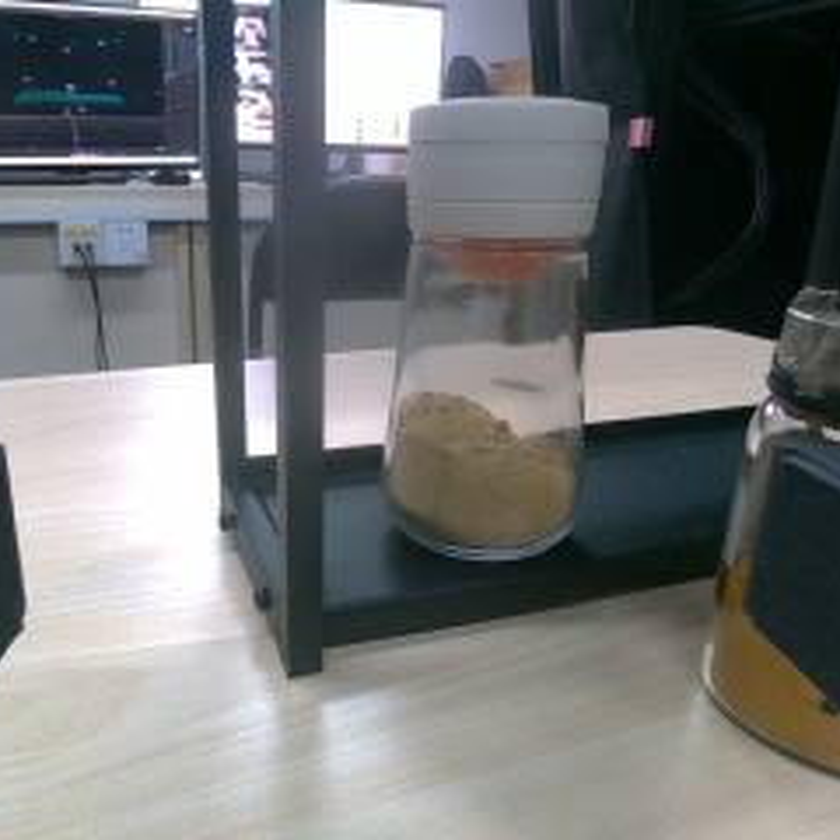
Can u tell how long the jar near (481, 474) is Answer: 167mm.
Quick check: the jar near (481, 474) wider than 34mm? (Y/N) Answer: Y.
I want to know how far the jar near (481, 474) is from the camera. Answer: 288mm.
